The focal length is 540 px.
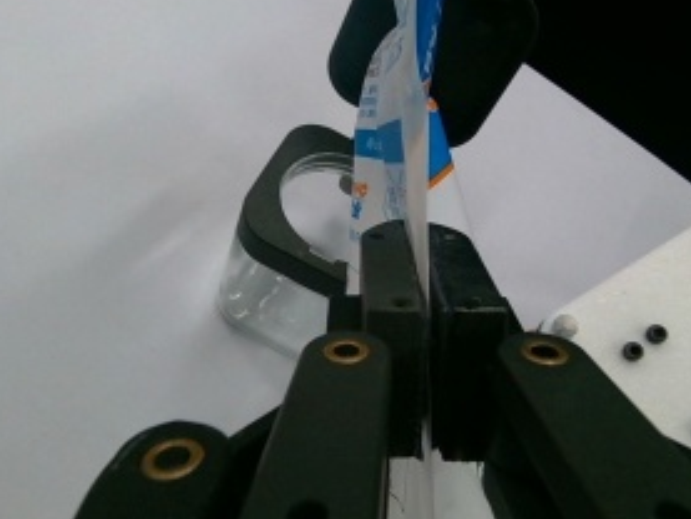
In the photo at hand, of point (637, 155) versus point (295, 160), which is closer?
point (295, 160)

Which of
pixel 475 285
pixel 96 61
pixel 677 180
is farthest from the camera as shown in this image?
pixel 677 180

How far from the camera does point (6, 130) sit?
286mm

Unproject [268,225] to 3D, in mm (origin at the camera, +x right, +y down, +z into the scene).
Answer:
(-29, -13, 205)

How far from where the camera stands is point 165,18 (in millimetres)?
373

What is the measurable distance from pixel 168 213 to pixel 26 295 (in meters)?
0.079

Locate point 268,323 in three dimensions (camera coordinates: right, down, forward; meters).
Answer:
(-0.038, 0.031, 0.267)

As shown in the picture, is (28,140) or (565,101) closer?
(28,140)

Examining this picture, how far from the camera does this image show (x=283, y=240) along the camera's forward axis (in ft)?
0.670

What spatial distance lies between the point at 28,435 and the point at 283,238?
12.9 cm

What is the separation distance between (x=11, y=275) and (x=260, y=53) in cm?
22.6

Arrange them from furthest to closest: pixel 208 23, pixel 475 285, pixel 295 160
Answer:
1. pixel 208 23
2. pixel 295 160
3. pixel 475 285

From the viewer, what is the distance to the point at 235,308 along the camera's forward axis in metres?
0.262

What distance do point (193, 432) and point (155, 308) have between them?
211 mm

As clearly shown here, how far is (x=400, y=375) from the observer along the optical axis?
82mm

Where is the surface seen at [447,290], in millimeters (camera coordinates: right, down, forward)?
(16, 5, 85)

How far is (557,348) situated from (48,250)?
252 millimetres

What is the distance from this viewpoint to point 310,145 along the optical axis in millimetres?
235

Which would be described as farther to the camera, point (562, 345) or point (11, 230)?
point (11, 230)

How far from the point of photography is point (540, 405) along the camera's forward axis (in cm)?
6.2

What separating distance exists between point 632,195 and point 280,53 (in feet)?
1.000

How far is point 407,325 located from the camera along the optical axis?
81 mm

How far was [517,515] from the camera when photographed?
7.0 centimetres
